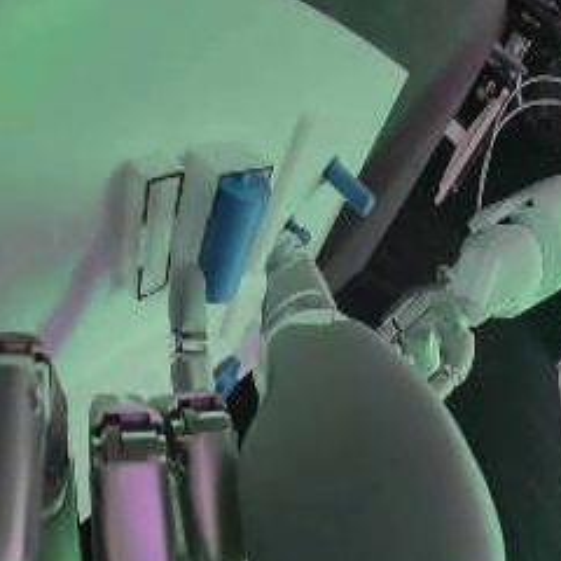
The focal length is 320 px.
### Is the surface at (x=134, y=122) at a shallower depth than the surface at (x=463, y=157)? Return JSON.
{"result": true}

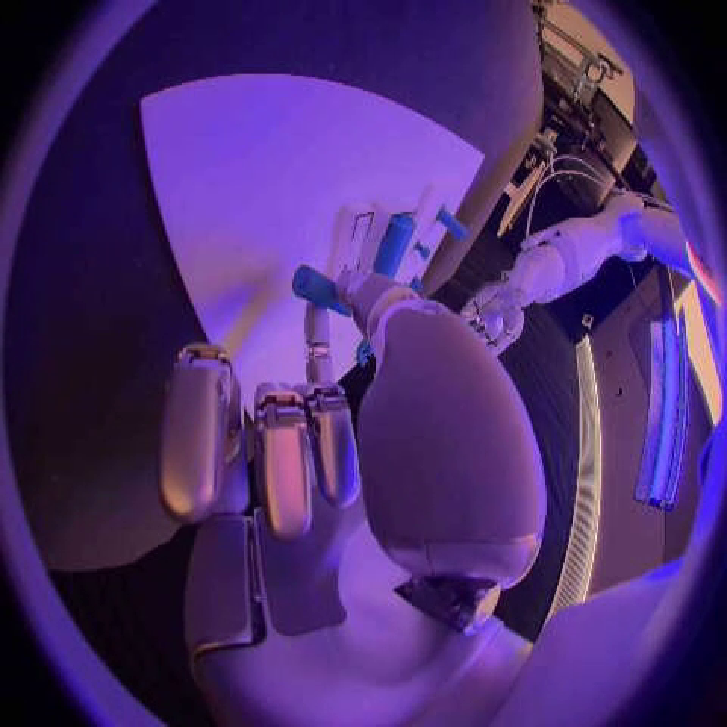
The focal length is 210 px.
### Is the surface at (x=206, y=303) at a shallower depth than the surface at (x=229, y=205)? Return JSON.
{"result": false}

